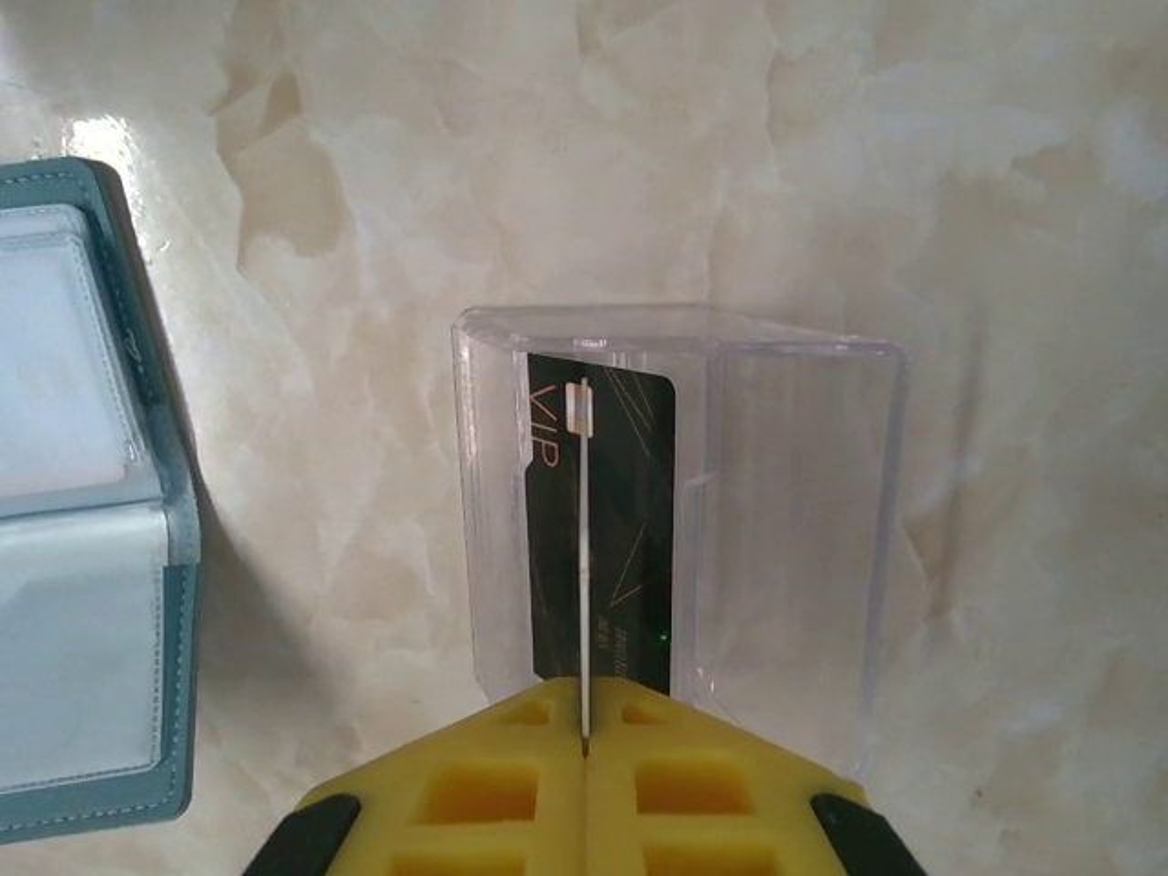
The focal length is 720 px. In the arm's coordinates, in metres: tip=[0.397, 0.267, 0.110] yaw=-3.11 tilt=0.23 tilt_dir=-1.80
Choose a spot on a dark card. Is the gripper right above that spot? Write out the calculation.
Dark card: at (636, 530)
Spot straight below the gripper: (571, 564)
Offset right in the picture ~ 0.012 m
Offset up in the picture ~ 0.009 m
Picture right, in the arm's axes = (cos(yaw), sin(yaw)) = (cos(-3.11), sin(-3.11)) = (-1.000, -0.032)
Picture up, in the arm's axes = (-sin(yaw), cos(yaw)) = (0.032, -1.000)
Move = offset right * picture right + offset up * picture up = 0.012 * (-1.000, -0.032) + 0.009 * (0.032, -1.000) = (-0.012, -0.009) m
New position = tip + move = (0.397, 0.267) + (-0.012, -0.009) = (0.385, 0.258) m
Length of the move = sqrt((-0.012)**2 + (-0.009)**2) = 0.015 m
Lined up (within 0.02 m)? 0.015 < 0.02, so yes
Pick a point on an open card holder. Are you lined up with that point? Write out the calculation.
Open card holder: at (92, 548)
Spot straight below the gripper: (571, 564)
Offset right in the picture ~ -0.117 m
Offset up in the picture ~ -0.008 m (as if seen from straight overhead; perspective puts the point's pixel above the landing spot)
Picture right, in the arm's axes = (cos(yaw), sin(yaw)) = (cos(-3.11), sin(-3.11)) = (-1.000, -0.032)
Picture up, in the arm's axes = (-sin(yaw), cos(yaw)) = (0.032, -1.000)
Move = offset right * picture right + offset up * picture up = -0.117 * (-1.000, -0.032) + (-0.008) * (0.032, -1.000) = (0.117, 0.012) m
New position = tip + move = (0.397, 0.267) + (0.117, 0.012) = (0.514, 0.279) m
Length of the move = sqrt(0.117**2 + 0.012**2) = 0.118 m
Lined up (within 0.02 m)? 0.118 >= 0.02, so no
